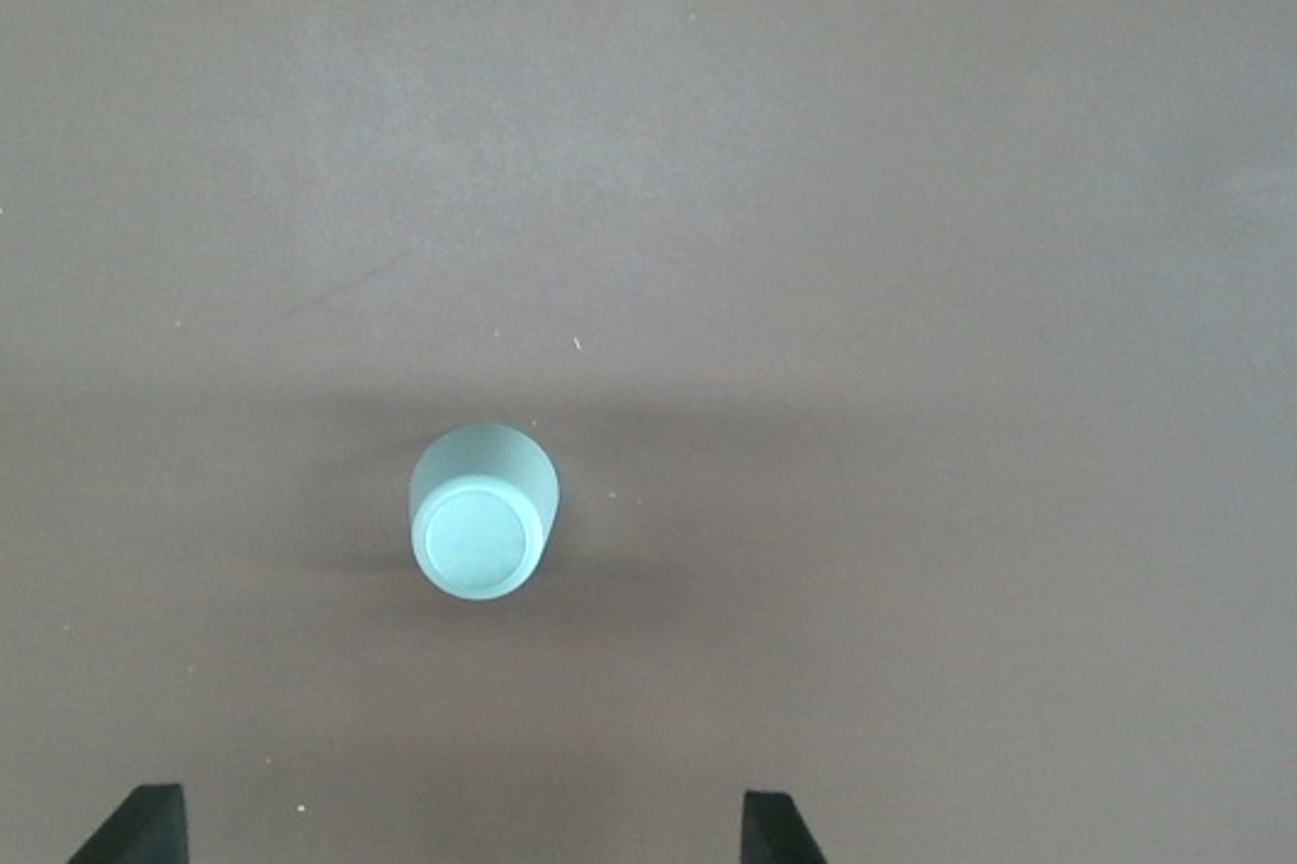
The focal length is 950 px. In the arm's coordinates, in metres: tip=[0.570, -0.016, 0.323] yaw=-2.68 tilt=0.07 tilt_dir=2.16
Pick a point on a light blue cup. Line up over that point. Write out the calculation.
Light blue cup: at (485, 485)
Spot straight below the gripper: (499, 507)
Error right in the picture ≈ -0.005 m
Error up in the picture ≈ 0.009 m
Picture right, in the arm's axes = (cos(yaw), sin(yaw)) = (cos(-2.68), sin(-2.68)) = (-0.895, -0.445)
Picture up, in the arm's axes = (-sin(yaw), cos(yaw)) = (0.445, -0.895)
Move = error right × picture right + error up × picture up = -0.005 × (-0.895, -0.445) + 0.009 × (0.445, -0.895) = (0.008, -0.006) m
New position = tip + move = (0.570, -0.016) + (0.008, -0.006) = (0.578, -0.022) m
Length of the move = √(0.008² + (-0.006)²) = 0.010 m
Already lined up (within 0.02 m)? 0.010 < 0.02, so yes
